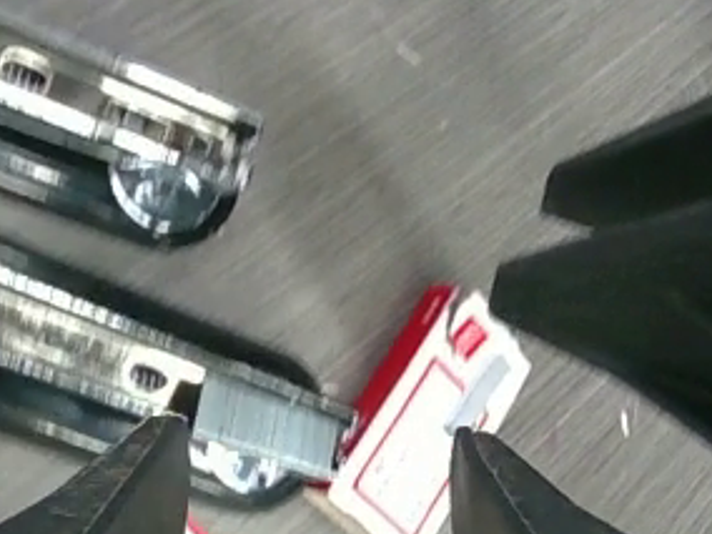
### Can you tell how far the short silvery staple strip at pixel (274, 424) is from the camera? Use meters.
0.207 m

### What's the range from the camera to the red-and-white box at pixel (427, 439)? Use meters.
0.258 m

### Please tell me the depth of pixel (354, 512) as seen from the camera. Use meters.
0.243 m

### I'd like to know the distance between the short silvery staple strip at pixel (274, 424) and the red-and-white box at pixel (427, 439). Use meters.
0.063 m

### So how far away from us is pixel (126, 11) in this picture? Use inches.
8.9 in

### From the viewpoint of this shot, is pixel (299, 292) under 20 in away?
yes

